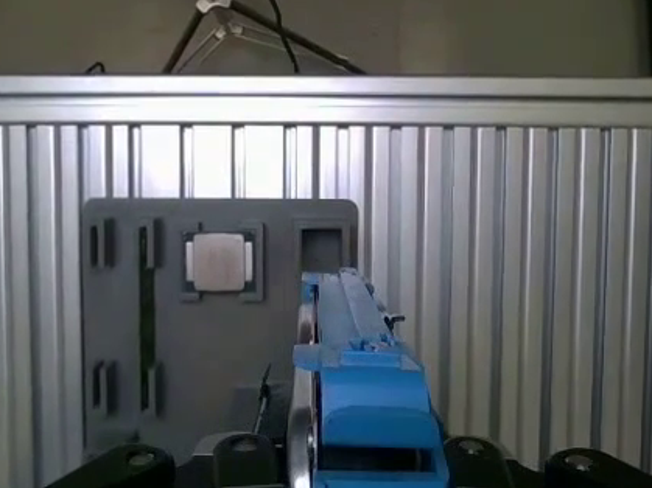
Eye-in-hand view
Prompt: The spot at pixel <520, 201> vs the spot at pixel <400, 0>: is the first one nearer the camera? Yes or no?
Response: Yes

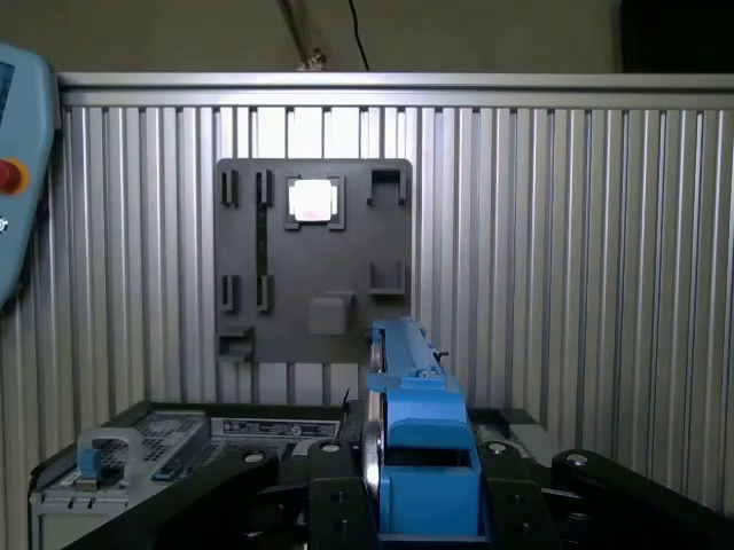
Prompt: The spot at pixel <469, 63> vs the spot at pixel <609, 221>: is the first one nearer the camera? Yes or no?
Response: No

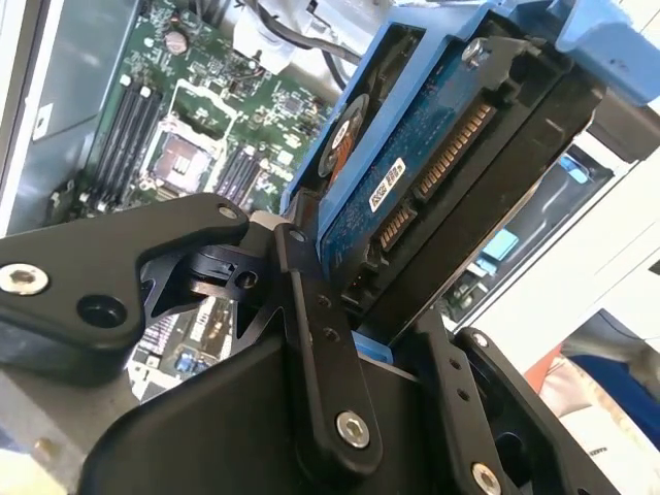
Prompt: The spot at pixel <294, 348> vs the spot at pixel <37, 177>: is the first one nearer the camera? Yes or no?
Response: Yes

